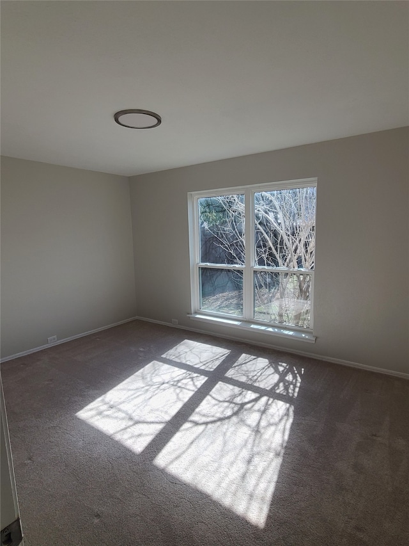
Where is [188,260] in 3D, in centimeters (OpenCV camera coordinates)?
(-25, -20, 439)

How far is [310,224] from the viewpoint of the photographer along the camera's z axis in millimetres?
3418

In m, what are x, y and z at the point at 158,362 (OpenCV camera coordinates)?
(-0.55, 1.08, 3.46)

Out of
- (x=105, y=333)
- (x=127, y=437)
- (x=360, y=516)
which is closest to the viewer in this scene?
(x=360, y=516)

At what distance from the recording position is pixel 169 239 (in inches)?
179

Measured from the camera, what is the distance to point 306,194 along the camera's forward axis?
3414 mm

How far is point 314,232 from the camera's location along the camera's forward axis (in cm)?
337

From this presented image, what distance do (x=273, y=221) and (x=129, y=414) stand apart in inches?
107

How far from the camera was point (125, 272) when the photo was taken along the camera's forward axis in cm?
498

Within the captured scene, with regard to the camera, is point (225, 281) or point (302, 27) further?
point (225, 281)

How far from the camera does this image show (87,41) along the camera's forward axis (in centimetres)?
141

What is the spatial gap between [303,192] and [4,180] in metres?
3.59

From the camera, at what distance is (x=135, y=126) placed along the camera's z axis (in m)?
2.50

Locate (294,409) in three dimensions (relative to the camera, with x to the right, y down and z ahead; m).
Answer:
(0.79, 1.19, 2.50)

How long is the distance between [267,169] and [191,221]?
1.37m

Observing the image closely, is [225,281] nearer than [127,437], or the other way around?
[127,437]

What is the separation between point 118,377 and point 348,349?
2598 mm

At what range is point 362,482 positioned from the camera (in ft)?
5.81

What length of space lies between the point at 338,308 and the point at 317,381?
0.85m

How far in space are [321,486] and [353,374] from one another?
1.58 m

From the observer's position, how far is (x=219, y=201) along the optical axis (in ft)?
13.5

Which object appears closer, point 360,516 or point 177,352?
point 360,516

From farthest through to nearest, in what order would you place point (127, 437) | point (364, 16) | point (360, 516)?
point (127, 437) → point (360, 516) → point (364, 16)
